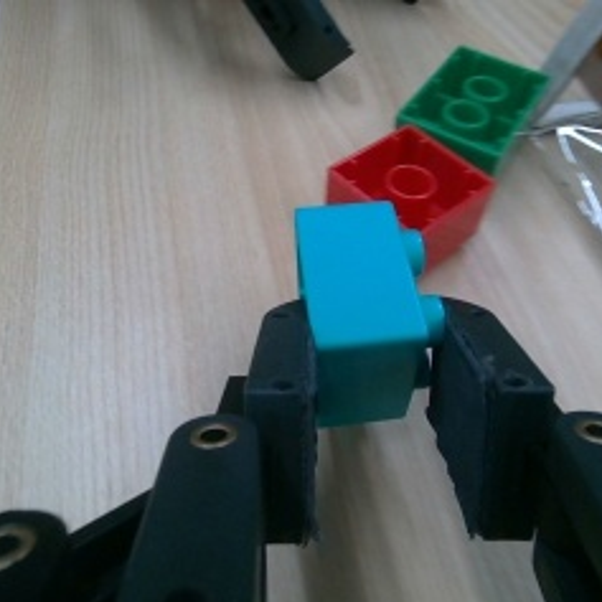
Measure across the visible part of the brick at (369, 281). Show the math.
True span: about 3.8 cm
Edge pixels: (360, 203), (385, 418)
Apparent span = sqrt((385 - 360)^2 + (418 - 203)^2) = 216 px
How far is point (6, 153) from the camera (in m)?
0.172
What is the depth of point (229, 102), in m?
0.193
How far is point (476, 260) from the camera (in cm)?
15.6
